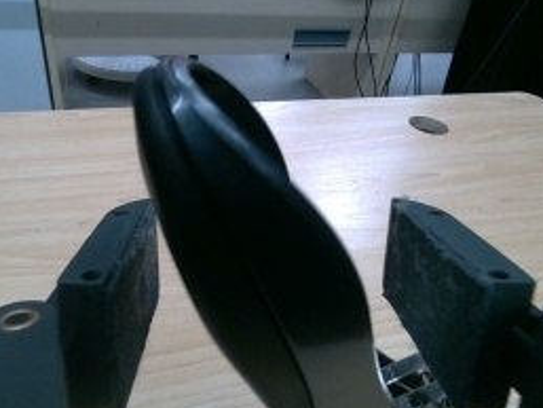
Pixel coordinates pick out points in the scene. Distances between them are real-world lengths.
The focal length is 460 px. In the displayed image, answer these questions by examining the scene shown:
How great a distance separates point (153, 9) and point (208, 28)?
198 millimetres

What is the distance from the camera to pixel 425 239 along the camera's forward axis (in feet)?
0.30

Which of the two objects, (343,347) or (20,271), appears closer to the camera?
(343,347)

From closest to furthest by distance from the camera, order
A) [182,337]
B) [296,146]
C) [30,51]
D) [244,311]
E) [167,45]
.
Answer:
[244,311] → [182,337] → [296,146] → [30,51] → [167,45]

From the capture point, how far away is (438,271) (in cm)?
8.6

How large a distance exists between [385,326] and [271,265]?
281 millimetres

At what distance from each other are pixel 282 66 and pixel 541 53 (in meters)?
1.23

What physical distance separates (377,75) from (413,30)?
19.5 cm

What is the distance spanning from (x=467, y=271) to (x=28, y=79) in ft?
4.90

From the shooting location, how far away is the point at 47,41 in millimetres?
1287

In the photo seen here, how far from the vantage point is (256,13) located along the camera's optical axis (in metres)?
1.55

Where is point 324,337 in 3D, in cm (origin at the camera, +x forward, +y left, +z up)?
(6.7, -0.7, -1.9)

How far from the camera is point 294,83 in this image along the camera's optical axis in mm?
2228

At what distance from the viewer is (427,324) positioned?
3.57 inches

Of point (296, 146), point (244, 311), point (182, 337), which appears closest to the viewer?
point (244, 311)

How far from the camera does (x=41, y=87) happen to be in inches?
52.51

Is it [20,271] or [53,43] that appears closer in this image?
[20,271]

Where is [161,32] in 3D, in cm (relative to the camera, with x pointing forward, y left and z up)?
(147.9, 36.4, 56.2)

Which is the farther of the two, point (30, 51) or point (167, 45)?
point (167, 45)

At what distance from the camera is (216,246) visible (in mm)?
60

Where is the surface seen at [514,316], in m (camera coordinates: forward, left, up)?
(0.074, -0.037, -0.017)

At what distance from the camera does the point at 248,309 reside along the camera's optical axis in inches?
2.50

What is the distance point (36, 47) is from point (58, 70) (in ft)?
0.32
